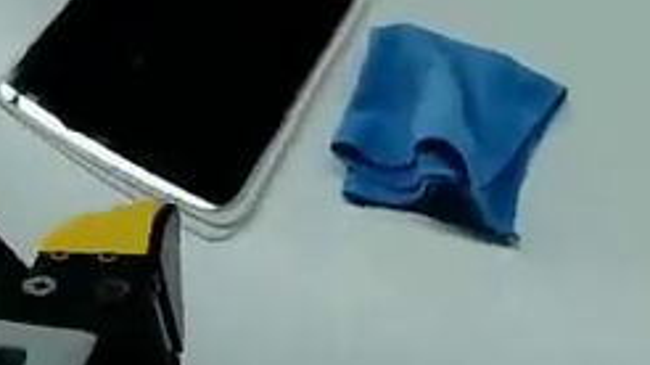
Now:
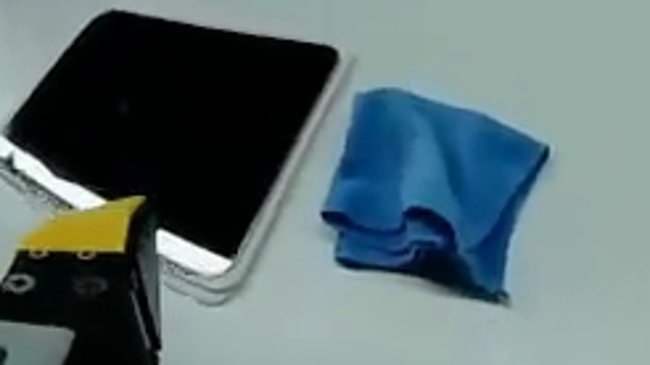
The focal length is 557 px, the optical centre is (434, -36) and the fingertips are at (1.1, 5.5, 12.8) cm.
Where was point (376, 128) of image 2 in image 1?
[391, 63]
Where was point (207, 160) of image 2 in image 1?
[217, 97]
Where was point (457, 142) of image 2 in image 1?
[474, 78]
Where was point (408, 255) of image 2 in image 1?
[418, 191]
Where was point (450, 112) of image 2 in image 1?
[467, 49]
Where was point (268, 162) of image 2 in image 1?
[279, 97]
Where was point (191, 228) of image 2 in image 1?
[199, 165]
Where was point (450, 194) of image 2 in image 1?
[464, 126]
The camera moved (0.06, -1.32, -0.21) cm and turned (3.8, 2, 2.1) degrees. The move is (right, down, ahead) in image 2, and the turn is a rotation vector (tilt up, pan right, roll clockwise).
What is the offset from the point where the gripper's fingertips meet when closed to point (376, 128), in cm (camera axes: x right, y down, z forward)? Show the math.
Same point in image 1: (391, 63)
Lens distortion: too large to triangulate
Depth by eye ≈ 26.2 cm
Right of the camera ≈ -2.8 cm
Down from the camera ≈ 8.0 cm
Offset = (right, down, depth) - fingertips = (-2.8, 8.0, 26.2) - (1.1, 5.5, 12.8) = (-3.9, 2.5, 13.4) cm
If I closed now, would that point be between the fingertips? no
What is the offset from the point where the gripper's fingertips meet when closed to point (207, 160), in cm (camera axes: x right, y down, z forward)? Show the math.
Same point in image 1: (217, 97)
Lens distortion: too large to triangulate
Depth by eye ≈ 26.5 cm
Right of the camera ≈ -12.0 cm
Down from the camera ≈ 10.4 cm
Offset = (right, down, depth) - fingertips = (-12.0, 10.4, 26.5) - (1.1, 5.5, 12.8) = (-13.1, 4.9, 13.7) cm
If I closed now, would that point be between the fingertips? no
